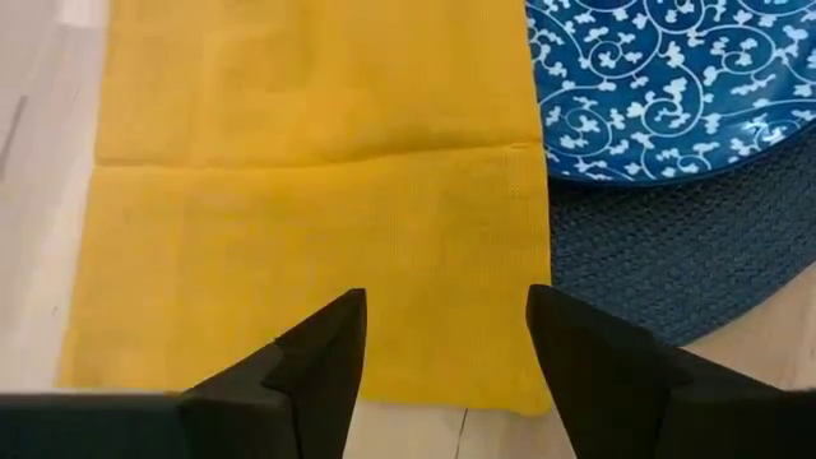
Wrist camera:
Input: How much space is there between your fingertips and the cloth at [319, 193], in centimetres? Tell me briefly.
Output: The cloth at [319, 193] sits 10.5 centimeters from the gripper's fingertips.
